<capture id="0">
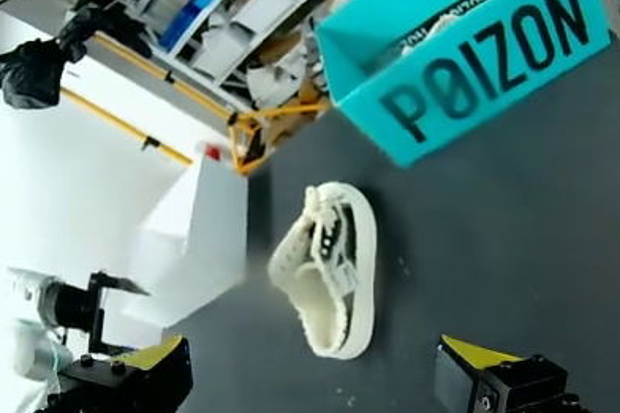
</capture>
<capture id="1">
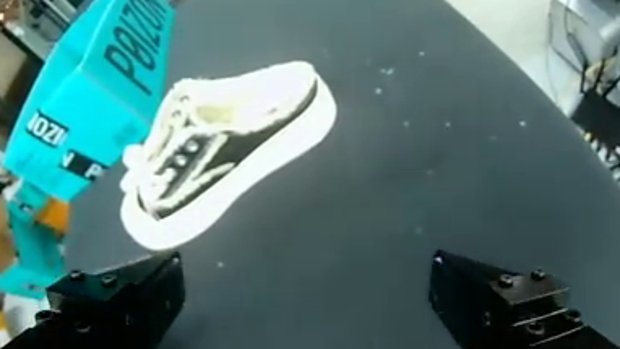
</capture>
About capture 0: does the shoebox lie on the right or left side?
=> right
